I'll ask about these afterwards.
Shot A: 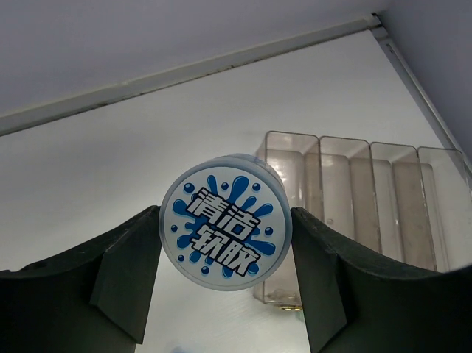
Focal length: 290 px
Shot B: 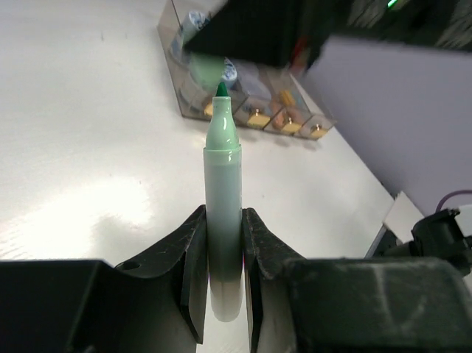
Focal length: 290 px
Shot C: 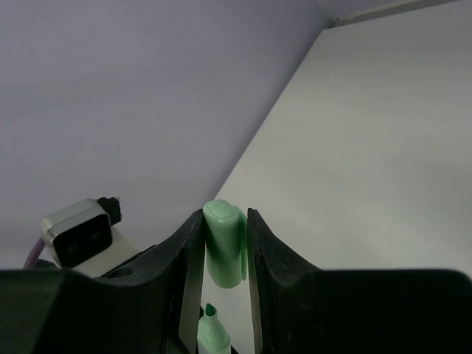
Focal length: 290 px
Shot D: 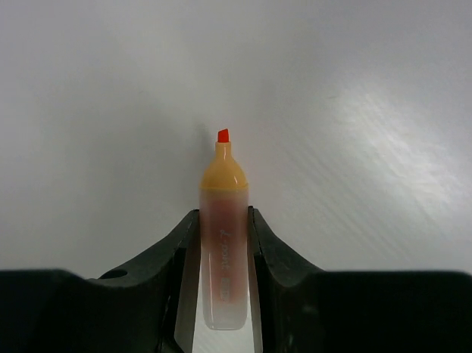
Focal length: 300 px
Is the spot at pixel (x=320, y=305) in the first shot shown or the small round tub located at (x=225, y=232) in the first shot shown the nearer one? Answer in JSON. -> {"result": "spot at pixel (x=320, y=305) in the first shot shown"}
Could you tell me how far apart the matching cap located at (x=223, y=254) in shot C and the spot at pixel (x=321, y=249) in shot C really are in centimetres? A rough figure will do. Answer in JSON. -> {"result_cm": 30}
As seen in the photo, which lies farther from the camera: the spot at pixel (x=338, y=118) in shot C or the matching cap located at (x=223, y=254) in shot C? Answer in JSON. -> {"result": "spot at pixel (x=338, y=118) in shot C"}
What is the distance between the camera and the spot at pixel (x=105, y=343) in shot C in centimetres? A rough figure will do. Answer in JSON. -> {"result_cm": 4}
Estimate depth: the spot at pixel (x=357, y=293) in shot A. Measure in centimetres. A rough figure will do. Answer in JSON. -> {"result_cm": 6}
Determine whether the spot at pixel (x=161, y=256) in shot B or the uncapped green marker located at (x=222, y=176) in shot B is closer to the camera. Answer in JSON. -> {"result": "spot at pixel (x=161, y=256) in shot B"}
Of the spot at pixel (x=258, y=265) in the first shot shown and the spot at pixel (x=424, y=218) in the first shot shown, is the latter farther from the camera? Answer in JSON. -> {"result": true}
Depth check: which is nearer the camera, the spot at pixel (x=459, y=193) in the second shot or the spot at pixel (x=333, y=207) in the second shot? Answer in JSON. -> {"result": "spot at pixel (x=333, y=207) in the second shot"}
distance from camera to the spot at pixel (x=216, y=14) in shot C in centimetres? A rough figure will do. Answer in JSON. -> {"result_cm": 64}
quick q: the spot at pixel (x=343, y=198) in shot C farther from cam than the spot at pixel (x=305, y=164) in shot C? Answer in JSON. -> {"result": false}
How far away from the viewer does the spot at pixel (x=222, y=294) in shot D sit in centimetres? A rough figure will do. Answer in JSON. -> {"result_cm": 15}
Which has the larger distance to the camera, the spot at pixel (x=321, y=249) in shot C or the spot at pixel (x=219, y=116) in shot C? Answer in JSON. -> {"result": "spot at pixel (x=219, y=116) in shot C"}
